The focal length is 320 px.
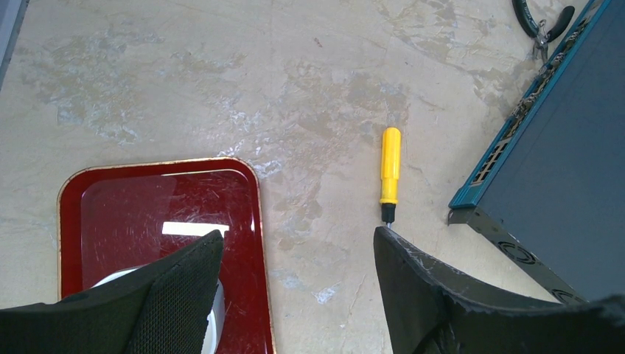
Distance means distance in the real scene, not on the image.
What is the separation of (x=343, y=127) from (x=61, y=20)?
297 millimetres

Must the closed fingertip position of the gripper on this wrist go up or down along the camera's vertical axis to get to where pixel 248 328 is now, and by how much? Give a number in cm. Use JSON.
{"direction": "down", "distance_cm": 11.1}

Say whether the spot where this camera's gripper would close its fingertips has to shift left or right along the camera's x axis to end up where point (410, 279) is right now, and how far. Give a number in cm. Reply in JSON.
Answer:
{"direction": "right", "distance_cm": 3.6}

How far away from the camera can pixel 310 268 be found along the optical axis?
1.019ft

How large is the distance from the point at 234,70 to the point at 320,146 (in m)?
0.12

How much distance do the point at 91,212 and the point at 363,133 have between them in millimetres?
272

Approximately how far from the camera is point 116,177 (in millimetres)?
289

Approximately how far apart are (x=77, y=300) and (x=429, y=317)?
0.08m

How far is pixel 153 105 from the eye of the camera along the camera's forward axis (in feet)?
1.01

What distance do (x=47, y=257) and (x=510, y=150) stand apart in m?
0.45

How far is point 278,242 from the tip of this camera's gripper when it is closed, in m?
0.17

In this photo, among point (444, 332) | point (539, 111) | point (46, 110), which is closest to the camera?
point (444, 332)

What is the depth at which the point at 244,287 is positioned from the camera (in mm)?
295

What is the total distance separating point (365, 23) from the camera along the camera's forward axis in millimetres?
364

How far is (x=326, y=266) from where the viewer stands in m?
0.31

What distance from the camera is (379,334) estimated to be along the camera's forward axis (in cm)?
31.2

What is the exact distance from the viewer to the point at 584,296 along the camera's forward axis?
30.9 centimetres

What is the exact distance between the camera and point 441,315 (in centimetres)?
7.3

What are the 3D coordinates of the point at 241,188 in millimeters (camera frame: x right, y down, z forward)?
(-74, 8, 308)

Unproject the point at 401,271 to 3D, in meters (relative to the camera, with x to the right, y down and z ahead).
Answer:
(0.028, 0.030, 0.105)

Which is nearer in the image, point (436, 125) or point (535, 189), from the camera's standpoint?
point (535, 189)

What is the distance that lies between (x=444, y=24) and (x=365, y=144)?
187 millimetres

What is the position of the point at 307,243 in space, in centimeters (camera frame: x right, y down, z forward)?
(-0.9, 6.3, 31.4)

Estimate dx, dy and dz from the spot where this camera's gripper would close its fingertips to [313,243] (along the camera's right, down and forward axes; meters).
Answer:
(0.004, 0.038, 0.166)

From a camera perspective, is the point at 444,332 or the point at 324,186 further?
the point at 324,186

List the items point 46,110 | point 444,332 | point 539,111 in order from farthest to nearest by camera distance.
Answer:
point 539,111 → point 46,110 → point 444,332

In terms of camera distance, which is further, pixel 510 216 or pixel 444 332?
pixel 510 216
